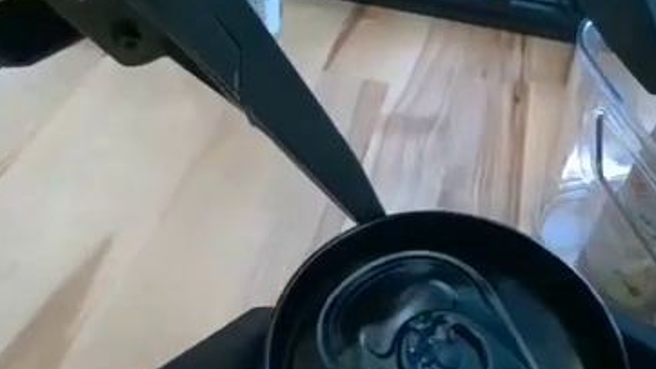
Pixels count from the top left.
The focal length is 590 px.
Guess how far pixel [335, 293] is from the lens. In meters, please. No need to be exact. Pixel [335, 293] sits about 0.09 m away.
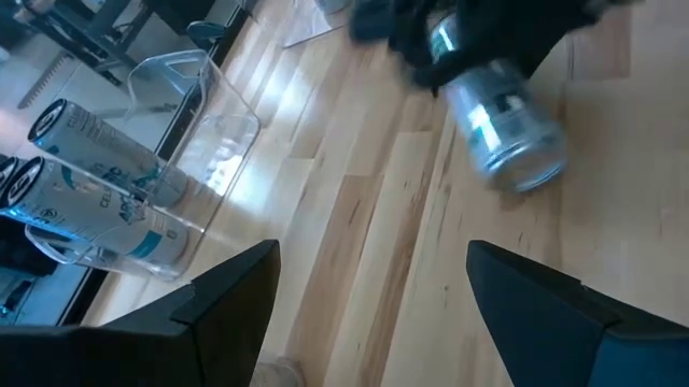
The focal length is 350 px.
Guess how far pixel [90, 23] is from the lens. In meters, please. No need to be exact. Pixel [90, 23] sits about 2.88 m away.
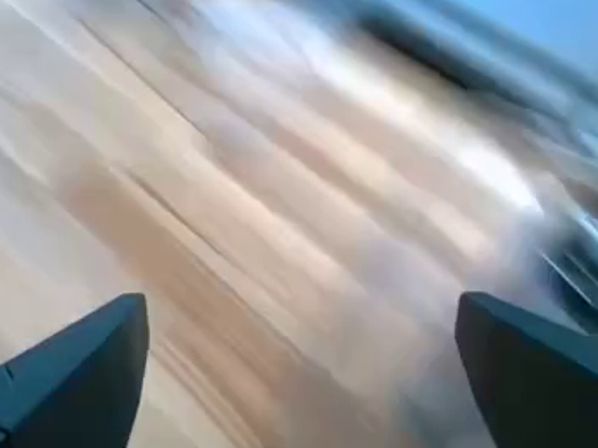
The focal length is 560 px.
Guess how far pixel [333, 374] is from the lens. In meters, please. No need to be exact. Pixel [333, 374] sits about 0.31 m away.
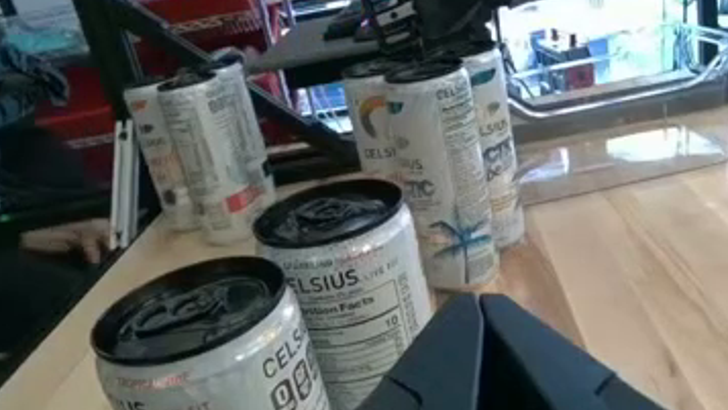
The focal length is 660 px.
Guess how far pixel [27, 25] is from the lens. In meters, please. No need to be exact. Pixel [27, 25] sits about 2.33 m away.
